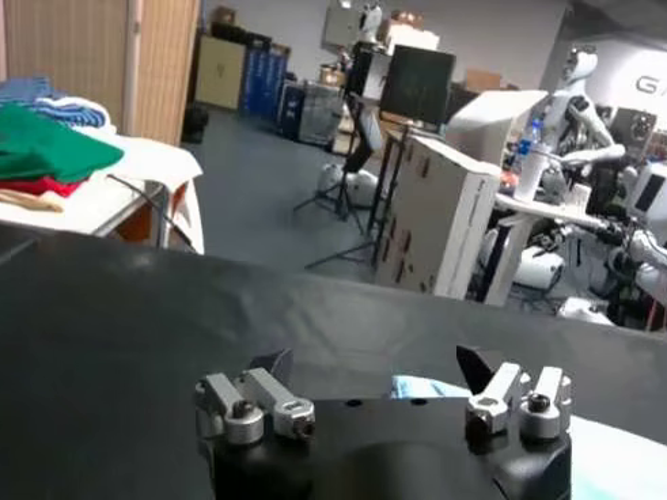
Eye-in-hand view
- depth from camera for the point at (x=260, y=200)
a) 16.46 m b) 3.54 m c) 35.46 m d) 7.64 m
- b
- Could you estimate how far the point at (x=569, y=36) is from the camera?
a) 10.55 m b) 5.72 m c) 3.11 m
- b
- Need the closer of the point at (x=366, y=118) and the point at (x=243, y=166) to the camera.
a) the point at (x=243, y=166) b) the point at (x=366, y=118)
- b
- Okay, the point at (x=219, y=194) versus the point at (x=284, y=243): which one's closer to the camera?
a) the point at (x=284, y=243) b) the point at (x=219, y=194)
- a
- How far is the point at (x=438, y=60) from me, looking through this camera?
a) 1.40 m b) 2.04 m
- b
